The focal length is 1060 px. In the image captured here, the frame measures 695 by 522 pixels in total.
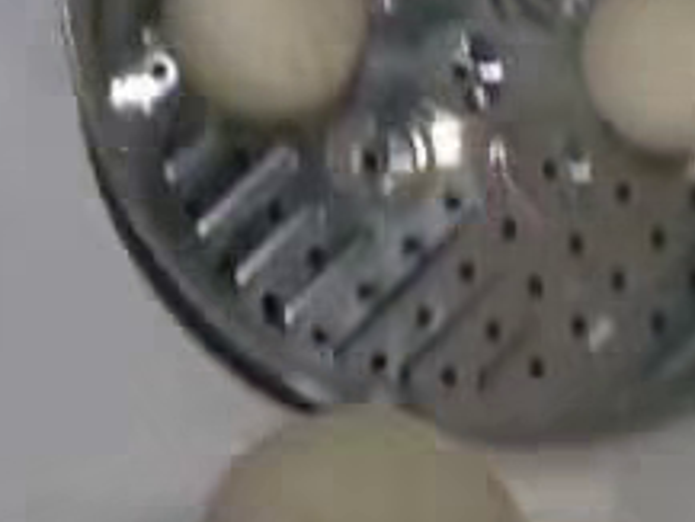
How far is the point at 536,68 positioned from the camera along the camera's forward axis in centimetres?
40.1

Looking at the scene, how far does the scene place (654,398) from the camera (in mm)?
346

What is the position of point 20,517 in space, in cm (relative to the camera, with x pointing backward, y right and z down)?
(-45.7, -14.4, 11.3)

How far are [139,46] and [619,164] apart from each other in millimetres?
177

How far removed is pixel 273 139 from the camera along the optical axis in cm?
38.0

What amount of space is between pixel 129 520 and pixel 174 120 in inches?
7.52

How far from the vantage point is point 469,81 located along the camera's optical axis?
0.396 m

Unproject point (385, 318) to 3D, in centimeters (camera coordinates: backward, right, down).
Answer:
(-36.7, 1.3, 2.0)

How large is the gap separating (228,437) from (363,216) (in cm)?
15.1

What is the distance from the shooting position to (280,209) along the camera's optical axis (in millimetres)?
375

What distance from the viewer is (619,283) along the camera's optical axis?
37.4 cm

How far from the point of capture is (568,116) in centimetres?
39.8

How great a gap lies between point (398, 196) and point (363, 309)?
0.143ft

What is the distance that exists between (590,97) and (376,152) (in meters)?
0.085

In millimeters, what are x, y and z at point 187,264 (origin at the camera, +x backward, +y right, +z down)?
(-349, -53, 2)

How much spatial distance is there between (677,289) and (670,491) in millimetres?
137

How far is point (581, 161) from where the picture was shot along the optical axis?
393 mm

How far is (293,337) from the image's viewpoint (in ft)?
1.179
